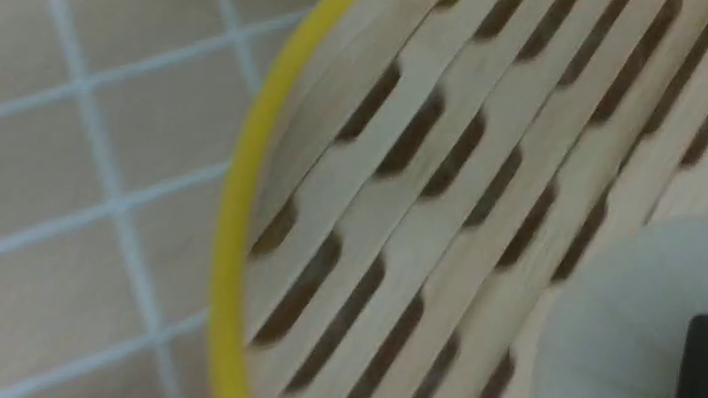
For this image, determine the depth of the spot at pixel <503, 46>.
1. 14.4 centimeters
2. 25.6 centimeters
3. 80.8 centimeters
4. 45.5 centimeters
2
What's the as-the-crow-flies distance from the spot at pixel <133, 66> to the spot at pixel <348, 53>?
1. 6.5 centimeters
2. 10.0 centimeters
1
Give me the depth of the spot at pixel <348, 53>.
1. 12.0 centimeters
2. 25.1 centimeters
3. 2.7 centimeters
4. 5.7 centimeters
2
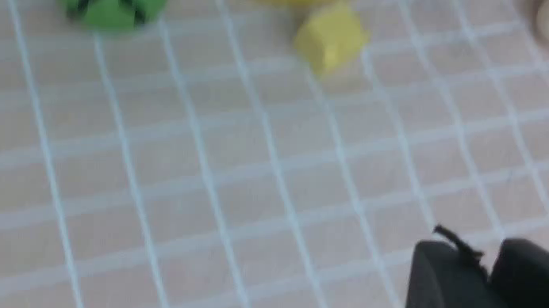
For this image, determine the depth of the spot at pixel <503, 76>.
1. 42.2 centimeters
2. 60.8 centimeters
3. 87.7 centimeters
2
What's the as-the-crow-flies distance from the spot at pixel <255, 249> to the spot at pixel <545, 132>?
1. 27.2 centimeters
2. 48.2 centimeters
1
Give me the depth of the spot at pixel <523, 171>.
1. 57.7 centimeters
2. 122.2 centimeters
1
